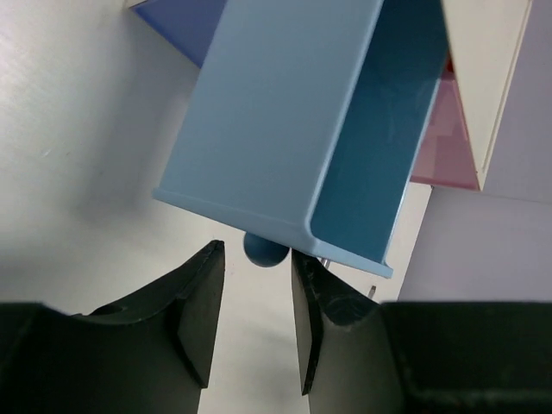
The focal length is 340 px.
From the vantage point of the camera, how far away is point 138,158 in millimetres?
211

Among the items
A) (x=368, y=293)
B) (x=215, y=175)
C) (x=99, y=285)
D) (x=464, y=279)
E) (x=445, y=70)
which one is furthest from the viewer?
(x=464, y=279)

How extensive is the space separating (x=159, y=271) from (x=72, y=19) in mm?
158

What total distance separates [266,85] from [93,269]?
15.8 centimetres

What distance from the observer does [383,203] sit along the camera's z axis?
151 mm

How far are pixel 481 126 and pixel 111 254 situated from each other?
251 mm

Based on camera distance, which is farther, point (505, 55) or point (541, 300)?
point (541, 300)

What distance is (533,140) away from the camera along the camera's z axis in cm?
56.7

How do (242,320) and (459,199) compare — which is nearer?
(242,320)

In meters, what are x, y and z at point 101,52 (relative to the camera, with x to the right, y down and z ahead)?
(-0.092, -0.087, 0.184)

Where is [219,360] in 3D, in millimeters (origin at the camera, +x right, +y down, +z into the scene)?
(-45, 137, 306)

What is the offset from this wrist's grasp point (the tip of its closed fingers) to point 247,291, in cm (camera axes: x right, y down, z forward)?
(-1.5, 5.9, 17.1)

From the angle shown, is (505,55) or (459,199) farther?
(459,199)

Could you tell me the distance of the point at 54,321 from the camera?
0.132 feet

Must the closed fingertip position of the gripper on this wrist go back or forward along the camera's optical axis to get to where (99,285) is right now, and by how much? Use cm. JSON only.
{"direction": "forward", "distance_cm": 5.7}

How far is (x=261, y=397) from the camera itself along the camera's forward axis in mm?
373

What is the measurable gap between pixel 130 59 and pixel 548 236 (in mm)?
840

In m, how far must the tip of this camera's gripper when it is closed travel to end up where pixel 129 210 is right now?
0.106

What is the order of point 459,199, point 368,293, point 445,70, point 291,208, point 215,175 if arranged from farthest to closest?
point 459,199 → point 368,293 → point 445,70 → point 215,175 → point 291,208

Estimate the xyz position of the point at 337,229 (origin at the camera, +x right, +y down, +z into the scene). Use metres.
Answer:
(0.032, 0.009, 0.159)

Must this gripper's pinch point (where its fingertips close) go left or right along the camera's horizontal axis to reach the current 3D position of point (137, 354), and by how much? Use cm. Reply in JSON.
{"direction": "left", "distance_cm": 1.7}

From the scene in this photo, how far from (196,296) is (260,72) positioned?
0.245 ft

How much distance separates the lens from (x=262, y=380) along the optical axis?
369mm

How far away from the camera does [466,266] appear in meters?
0.746

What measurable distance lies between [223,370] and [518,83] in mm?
544

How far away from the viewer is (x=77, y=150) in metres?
0.183

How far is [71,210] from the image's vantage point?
0.186 m
